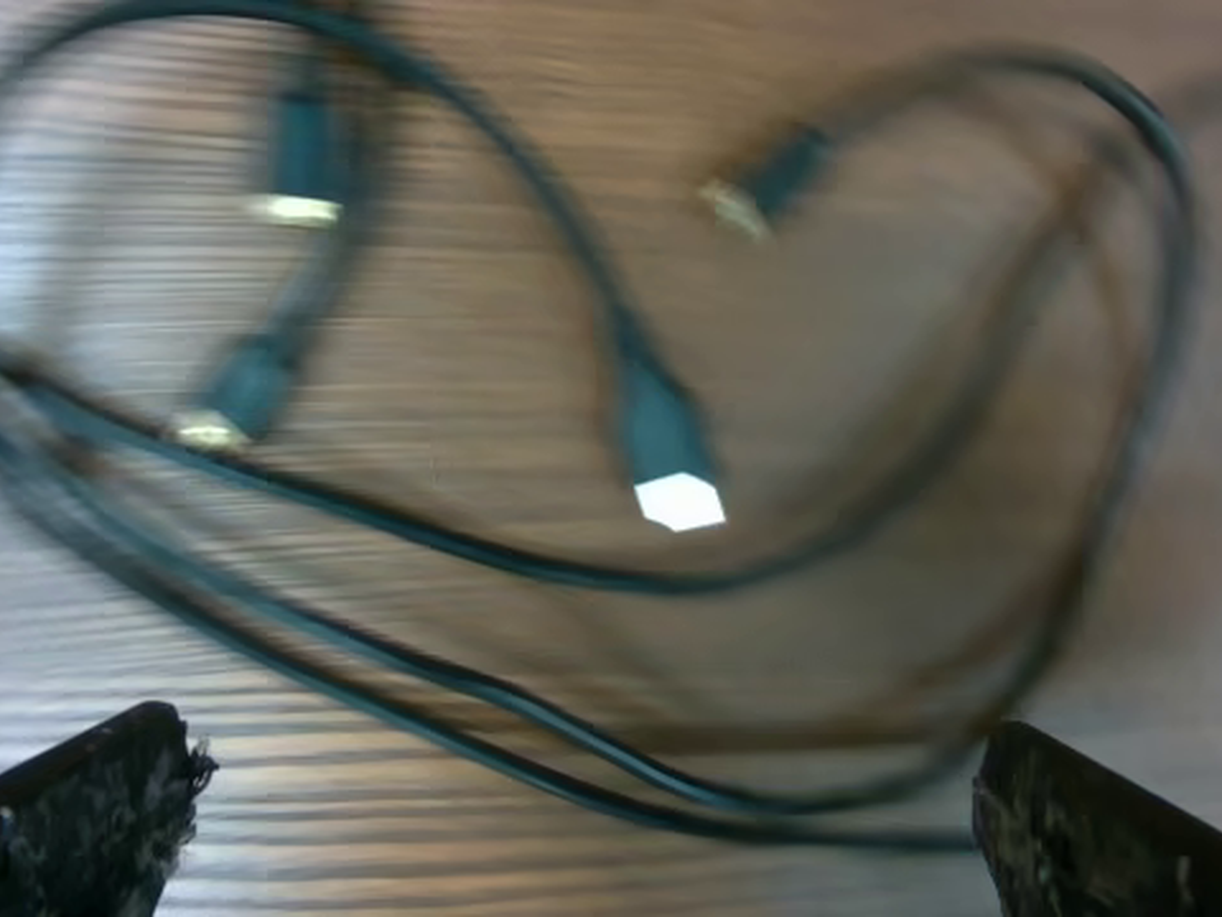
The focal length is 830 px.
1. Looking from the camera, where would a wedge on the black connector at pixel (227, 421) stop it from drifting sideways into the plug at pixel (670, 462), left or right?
right
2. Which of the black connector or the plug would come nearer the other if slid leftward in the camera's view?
the plug
